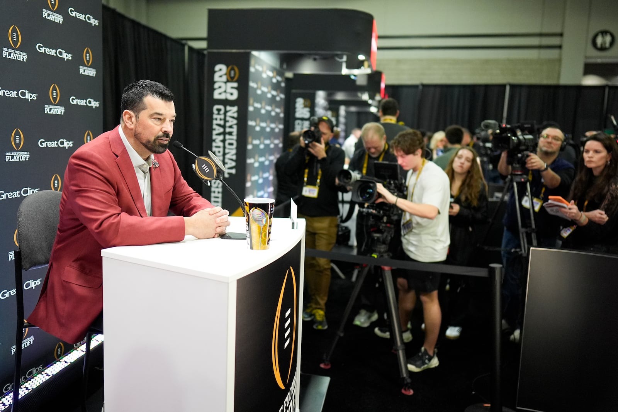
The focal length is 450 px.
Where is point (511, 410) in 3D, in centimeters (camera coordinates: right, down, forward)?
(100, 101, 223)

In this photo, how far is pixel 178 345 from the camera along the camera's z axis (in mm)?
1164

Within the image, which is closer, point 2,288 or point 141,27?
point 2,288

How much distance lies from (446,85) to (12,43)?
878cm

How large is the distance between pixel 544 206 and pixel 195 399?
7.32ft

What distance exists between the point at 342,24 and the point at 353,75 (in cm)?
245

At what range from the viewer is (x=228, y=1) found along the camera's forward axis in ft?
32.3

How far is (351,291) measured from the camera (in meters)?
4.12

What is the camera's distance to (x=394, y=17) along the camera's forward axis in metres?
9.59

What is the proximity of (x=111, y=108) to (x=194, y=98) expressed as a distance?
1.99 m

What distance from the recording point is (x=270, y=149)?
5.62 m

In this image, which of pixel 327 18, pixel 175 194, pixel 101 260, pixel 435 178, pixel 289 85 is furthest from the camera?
pixel 289 85

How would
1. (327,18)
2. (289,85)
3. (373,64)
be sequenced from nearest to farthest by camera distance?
1. (327,18)
2. (373,64)
3. (289,85)

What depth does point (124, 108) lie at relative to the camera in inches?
58.5

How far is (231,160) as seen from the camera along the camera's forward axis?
434cm

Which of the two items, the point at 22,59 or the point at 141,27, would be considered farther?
the point at 141,27

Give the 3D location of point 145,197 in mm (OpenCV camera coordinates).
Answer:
(-574, -30, 1586)

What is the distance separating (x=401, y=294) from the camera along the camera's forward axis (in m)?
2.89

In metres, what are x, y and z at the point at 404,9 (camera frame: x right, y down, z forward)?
(2.01, -4.13, 9.52)

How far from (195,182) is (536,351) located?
239 inches

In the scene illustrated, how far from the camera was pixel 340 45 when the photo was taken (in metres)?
4.05

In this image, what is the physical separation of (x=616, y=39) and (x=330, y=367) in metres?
9.25
